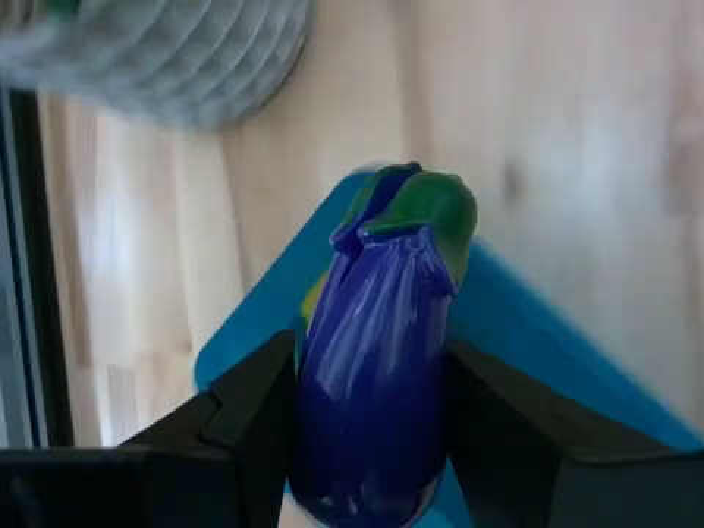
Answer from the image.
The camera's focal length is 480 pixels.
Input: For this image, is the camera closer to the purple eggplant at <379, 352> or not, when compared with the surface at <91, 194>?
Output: yes
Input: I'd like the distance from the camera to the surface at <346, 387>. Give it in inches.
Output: about 3.3 in
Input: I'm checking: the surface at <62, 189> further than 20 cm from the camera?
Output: yes
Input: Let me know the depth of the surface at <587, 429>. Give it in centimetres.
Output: about 6.5 cm
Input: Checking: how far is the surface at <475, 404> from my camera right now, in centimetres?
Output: about 8.0 cm
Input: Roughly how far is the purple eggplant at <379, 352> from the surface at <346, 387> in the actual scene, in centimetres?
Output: about 0.8 cm
